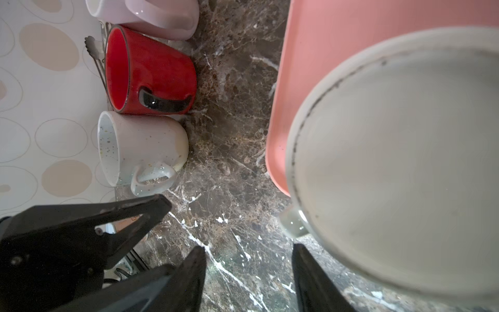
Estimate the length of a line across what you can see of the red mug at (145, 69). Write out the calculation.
Physical span ≈ 11.4 cm
Edges: (105, 69), (194, 70)
Span in the image = sqrt((194 - 105)^2 + (70 - 69)^2) = 89 px
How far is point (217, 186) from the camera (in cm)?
24.1
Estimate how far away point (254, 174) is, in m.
0.198
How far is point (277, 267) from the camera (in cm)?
19.0
